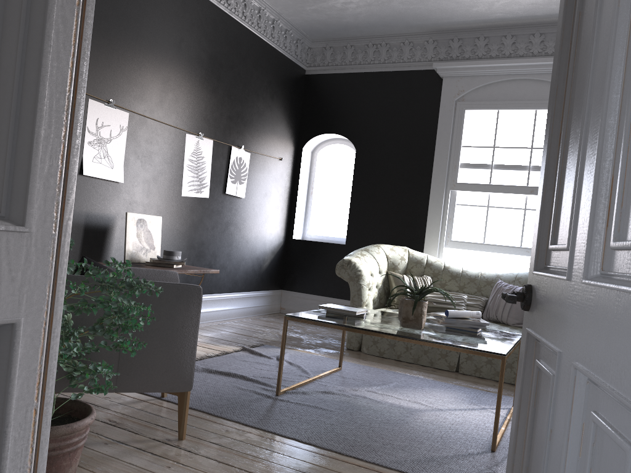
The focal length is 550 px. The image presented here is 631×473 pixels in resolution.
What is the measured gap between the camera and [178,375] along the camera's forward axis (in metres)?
2.72

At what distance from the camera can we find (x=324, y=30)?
289 inches

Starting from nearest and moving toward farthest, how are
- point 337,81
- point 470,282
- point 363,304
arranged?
point 363,304 → point 470,282 → point 337,81

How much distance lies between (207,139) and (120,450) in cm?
412

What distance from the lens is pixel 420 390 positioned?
14.1 ft

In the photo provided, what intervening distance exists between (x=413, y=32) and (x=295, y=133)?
2073 mm

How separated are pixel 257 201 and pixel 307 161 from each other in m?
1.31

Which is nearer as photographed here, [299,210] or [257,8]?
[257,8]

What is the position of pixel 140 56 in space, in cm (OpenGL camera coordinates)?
(-163, 177, -507)

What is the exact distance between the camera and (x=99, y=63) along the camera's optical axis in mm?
4669

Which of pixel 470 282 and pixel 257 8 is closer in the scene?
pixel 470 282

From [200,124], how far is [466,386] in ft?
12.5

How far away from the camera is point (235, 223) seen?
6.71 m

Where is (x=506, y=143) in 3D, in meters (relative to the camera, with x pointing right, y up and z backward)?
(2.29, 1.25, -6.56)

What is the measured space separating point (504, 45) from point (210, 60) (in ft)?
11.6

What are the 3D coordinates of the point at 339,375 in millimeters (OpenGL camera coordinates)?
(194, -1052, -4468)

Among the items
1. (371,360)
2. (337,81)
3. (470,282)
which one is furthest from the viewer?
(337,81)

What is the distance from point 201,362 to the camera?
442 cm

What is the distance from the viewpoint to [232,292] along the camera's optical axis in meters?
6.82

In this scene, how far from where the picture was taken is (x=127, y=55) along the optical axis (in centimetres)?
494

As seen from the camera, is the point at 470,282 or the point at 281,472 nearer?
the point at 281,472

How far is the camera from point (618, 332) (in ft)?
2.87

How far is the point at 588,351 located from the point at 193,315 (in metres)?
2.06
